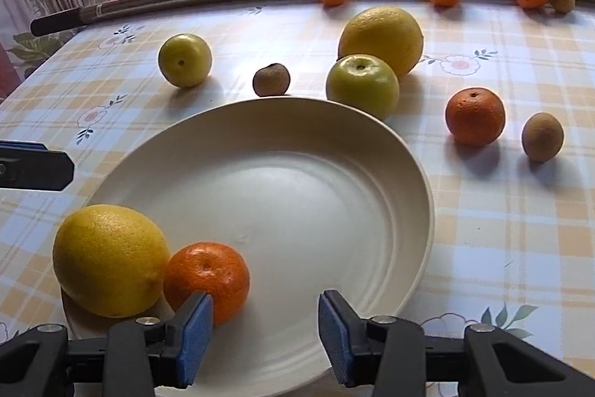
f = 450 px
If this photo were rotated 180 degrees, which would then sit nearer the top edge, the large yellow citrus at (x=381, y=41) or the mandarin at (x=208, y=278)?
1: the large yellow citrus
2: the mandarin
2: the mandarin

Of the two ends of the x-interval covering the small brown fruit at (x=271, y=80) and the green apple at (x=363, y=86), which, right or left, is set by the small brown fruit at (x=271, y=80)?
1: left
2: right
1: left

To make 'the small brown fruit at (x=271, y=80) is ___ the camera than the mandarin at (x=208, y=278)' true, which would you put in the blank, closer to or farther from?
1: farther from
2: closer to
1: farther from

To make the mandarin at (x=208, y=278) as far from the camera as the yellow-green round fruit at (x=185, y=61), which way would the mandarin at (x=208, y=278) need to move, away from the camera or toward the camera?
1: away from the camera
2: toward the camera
1: away from the camera

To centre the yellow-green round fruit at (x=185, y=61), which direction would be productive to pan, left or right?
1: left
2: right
1: left

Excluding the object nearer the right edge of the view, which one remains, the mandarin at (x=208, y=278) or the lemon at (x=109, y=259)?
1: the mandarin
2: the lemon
2: the lemon

